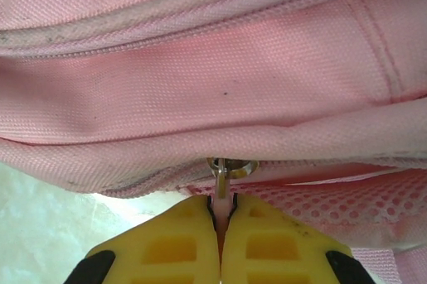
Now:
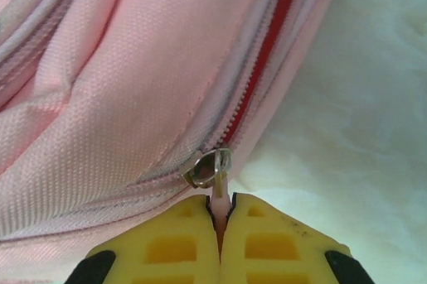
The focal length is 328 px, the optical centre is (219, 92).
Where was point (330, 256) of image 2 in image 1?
on the gripper
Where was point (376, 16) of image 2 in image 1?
out of view
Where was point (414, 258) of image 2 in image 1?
out of view
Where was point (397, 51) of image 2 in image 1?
out of view
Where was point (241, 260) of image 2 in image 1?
on the gripper
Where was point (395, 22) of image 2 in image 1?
out of view
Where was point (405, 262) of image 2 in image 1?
out of view
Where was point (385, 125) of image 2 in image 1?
out of view
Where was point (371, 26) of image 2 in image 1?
out of view
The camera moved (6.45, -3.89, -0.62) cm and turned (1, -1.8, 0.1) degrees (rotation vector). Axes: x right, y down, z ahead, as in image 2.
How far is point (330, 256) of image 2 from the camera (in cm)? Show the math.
Same point in image 1: it moves with the camera, so can't triangulate
Depth by eye ≈ 6.0 cm
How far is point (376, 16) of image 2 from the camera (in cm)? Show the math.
Same point in image 1: out of view, so can't triangulate
Depth by eye ≈ 15.6 cm
